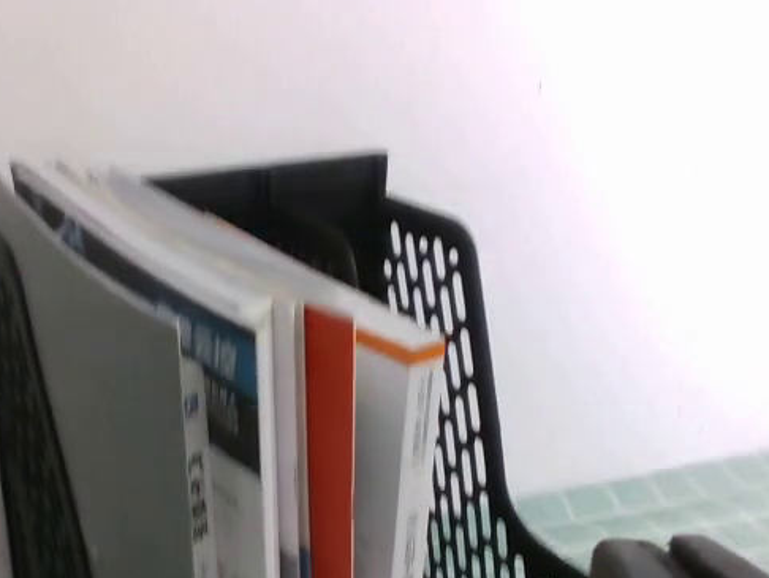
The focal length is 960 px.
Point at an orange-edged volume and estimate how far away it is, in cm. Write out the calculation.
Position in the image: (329, 347)
Edges: (308, 520), (351, 519)
Span in pixels = √((351 - 308)² + (520 - 519)²) = 43 px
Real span ≈ 1.5 cm
Depth = focal length × real span / span in pixels = 960 × 1.5 / 43 = 33.5 cm
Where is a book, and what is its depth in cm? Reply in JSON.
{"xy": [132, 434], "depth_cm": 35.6}
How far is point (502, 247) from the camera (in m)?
0.703
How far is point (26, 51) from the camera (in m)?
0.505
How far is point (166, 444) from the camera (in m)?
0.332
